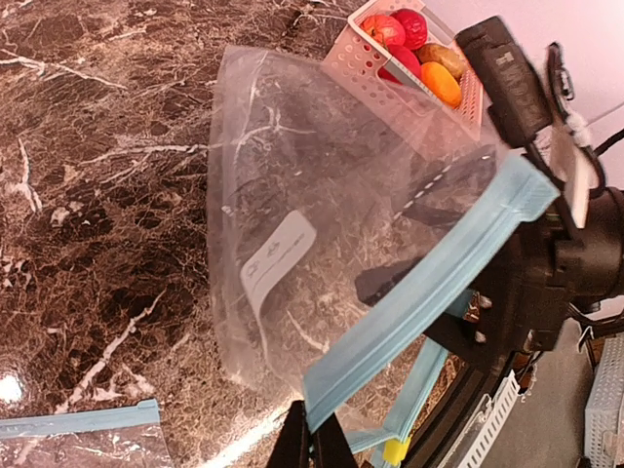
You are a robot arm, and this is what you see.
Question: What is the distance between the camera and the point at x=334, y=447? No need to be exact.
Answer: I'd estimate 7 centimetres.

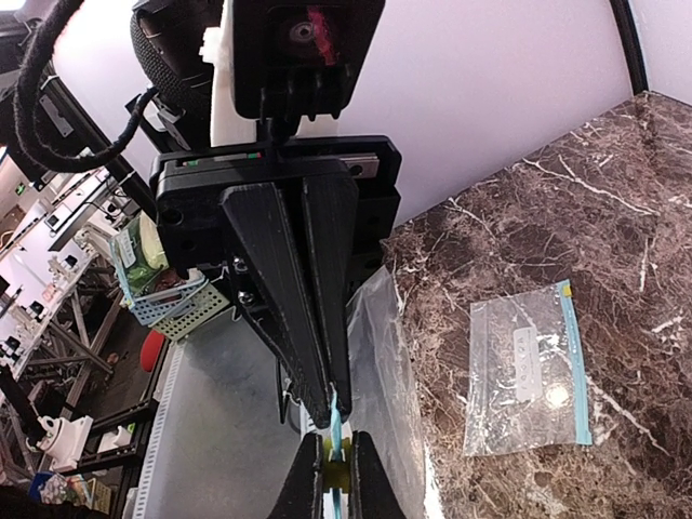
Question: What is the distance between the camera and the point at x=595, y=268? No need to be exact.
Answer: I'd estimate 37 centimetres.

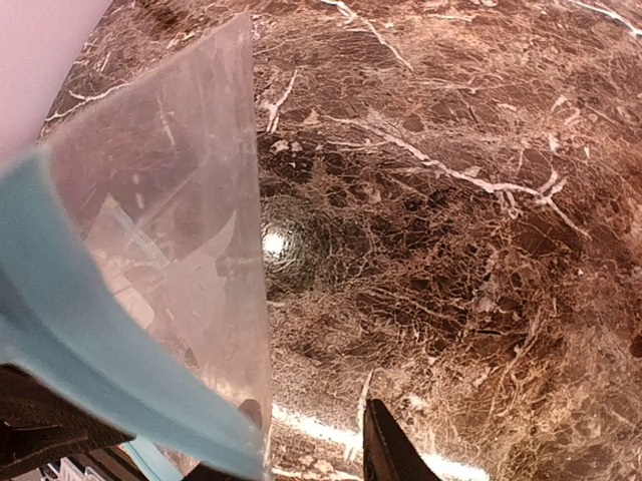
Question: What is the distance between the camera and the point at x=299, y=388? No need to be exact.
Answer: I'd estimate 23 centimetres.

